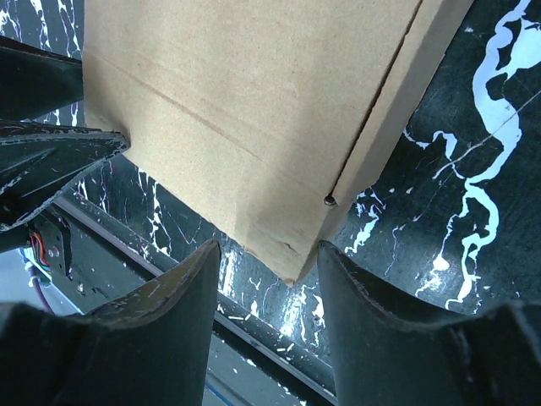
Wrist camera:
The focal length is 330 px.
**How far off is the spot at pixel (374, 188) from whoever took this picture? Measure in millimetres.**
about 172 millimetres

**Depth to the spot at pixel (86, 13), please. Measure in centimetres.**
about 18.4 centimetres

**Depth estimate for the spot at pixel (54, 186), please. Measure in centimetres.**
about 18.8 centimetres

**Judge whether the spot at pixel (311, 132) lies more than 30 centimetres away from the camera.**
nope

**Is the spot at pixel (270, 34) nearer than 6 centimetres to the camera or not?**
nope

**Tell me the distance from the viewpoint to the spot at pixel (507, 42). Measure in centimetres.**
about 12.8 centimetres

